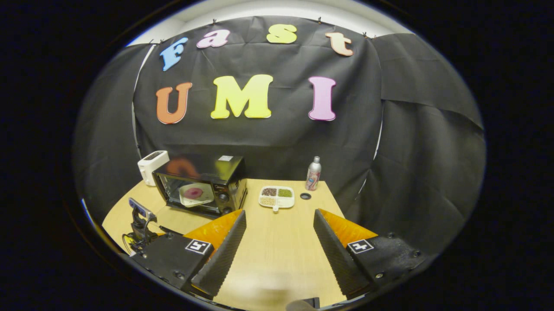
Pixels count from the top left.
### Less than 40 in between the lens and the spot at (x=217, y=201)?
Yes.

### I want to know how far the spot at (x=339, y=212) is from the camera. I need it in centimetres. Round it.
I'd say 50 cm.

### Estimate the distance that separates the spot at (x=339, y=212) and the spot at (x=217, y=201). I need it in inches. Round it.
Looks like 19 in.

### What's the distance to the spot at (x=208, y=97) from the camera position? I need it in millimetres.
Roughly 656 mm from the viewpoint.

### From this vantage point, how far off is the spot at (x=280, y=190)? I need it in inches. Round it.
It's roughly 26 in from the lens.

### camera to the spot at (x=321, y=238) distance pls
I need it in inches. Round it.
4 in, roughly.

